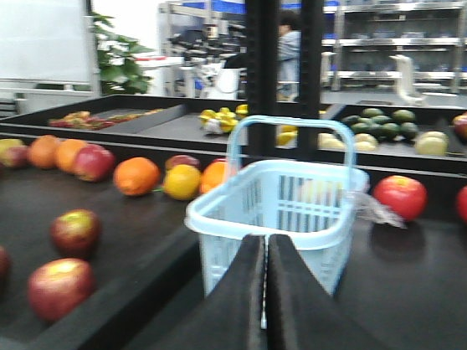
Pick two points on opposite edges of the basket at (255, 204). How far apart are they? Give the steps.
Physical size: about 21.0 cm
Opposite edges: (188, 205), (354, 204)
Apparent size = sqrt((354 - 188)^2 + (205 - 204)^2) = 166 px
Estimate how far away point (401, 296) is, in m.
0.587
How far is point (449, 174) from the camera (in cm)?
88.6
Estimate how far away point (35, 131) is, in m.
1.410
